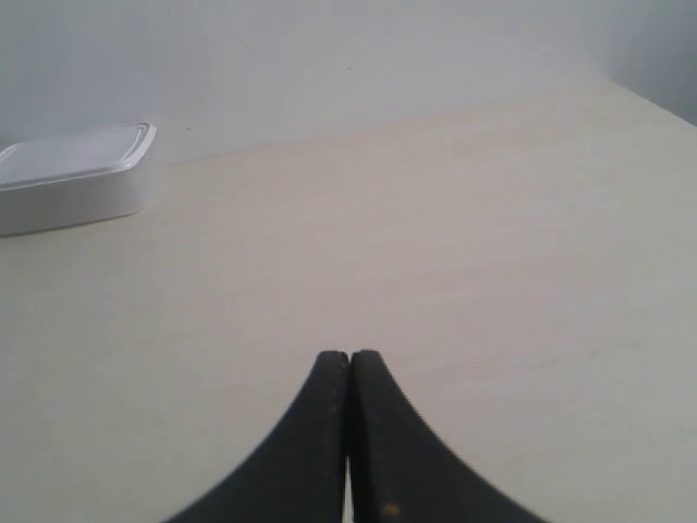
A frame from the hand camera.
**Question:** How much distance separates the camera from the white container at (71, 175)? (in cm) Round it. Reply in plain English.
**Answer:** From the lens, the white container at (71, 175) is about 56cm away.

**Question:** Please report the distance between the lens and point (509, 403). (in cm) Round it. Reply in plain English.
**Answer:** The scene depth at point (509, 403) is 32cm.

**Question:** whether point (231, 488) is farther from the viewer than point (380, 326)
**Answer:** nope

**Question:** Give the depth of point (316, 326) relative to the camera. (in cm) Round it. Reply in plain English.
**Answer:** From the viewpoint of this photo, point (316, 326) is 40cm away.

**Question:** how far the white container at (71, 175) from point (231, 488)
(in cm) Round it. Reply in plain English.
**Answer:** In the real scene, the white container at (71, 175) and point (231, 488) are separated by 57cm, point to point.

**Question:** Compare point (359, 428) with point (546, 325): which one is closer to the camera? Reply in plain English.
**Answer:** Between point (359, 428) and point (546, 325), the one closer to the camera is point (359, 428).

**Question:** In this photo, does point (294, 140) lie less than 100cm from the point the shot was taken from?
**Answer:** yep

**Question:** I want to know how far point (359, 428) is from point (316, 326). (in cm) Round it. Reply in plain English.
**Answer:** As the crow flies, point (359, 428) to point (316, 326) is 31cm.

